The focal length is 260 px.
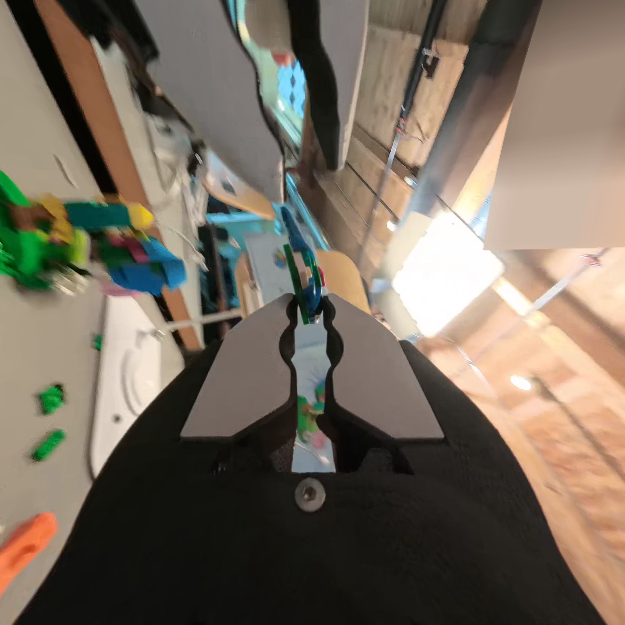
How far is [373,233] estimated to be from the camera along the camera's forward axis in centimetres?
470.2

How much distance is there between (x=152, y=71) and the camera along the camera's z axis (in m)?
0.068

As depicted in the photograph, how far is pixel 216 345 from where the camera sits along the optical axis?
92 millimetres

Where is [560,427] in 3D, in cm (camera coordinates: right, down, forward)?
(220.7, 102.0, 233.2)

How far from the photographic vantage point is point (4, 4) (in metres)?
0.206

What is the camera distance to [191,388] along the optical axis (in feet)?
0.251

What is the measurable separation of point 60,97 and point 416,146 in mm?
4048

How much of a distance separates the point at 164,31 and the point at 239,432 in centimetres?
10.0

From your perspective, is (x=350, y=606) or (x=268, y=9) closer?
(x=350, y=606)

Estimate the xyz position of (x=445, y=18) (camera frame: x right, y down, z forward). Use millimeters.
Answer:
(1401, -3087, 2755)

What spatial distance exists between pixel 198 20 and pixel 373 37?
5516 mm

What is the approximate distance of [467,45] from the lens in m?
2.582

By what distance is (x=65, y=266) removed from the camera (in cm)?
20.8

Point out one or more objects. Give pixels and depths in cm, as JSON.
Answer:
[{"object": "grey table", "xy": [34, 135], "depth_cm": 21.6}]

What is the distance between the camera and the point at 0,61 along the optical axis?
0.192m

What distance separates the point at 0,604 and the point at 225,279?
16.555ft

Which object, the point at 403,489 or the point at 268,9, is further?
the point at 268,9

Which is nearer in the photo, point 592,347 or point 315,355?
point 315,355
